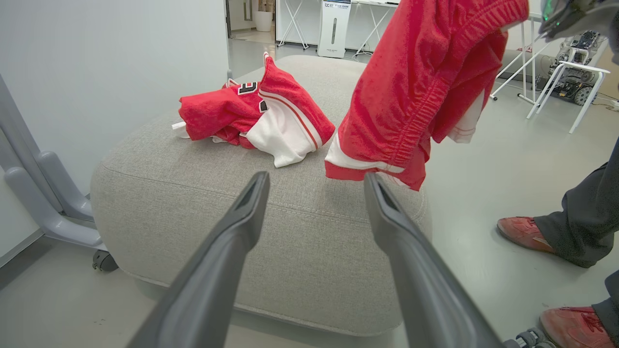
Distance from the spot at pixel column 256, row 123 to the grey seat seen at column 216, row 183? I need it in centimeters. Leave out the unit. 9.9
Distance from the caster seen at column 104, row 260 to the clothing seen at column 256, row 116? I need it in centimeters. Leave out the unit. 50.2
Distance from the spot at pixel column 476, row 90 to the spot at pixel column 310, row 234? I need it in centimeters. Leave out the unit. 22.9
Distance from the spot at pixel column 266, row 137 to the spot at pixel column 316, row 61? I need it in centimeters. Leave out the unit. 77.8
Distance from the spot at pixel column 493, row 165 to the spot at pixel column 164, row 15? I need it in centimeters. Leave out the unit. 151.0
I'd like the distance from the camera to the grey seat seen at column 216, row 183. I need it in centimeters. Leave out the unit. 32.1
